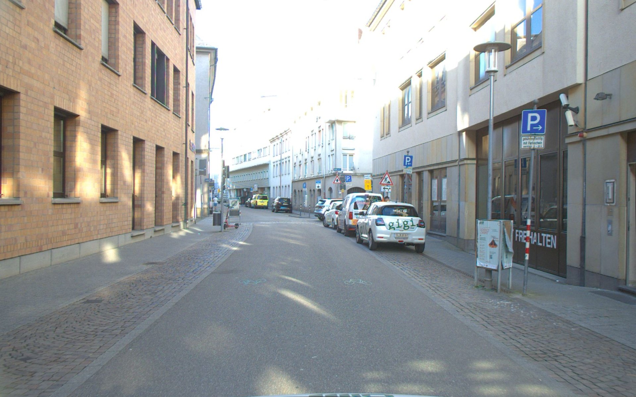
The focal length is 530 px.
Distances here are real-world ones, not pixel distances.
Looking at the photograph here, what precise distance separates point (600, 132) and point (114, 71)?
1313cm

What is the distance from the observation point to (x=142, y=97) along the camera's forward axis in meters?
19.2

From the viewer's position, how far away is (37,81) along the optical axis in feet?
37.2

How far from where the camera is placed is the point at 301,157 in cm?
6144

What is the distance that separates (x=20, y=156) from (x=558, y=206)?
1222 centimetres

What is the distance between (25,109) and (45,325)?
574 centimetres

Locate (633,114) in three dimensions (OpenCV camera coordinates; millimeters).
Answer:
(5504, -1360, 9476)

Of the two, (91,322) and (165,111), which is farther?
(165,111)

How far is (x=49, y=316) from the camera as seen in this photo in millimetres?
7316

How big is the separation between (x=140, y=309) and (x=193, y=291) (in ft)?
4.85

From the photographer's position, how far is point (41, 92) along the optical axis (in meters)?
11.5

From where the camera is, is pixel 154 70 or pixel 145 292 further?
pixel 154 70

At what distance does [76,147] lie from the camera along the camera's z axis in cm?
1367

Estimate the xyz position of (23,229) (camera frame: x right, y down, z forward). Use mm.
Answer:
(-6050, 658, 10782)

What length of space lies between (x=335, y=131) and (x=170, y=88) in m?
24.0

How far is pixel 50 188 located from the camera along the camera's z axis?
39.3 feet

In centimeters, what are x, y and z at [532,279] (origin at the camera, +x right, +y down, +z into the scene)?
(462, 177, 1183)

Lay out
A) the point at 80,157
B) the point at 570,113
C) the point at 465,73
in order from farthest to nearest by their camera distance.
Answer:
the point at 465,73
the point at 80,157
the point at 570,113

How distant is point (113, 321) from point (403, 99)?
910 inches

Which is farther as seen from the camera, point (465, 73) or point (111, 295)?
point (465, 73)

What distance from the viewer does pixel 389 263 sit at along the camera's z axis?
13.1 meters

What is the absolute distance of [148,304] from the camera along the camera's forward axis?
808 cm

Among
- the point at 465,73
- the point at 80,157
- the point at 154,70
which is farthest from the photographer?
the point at 154,70
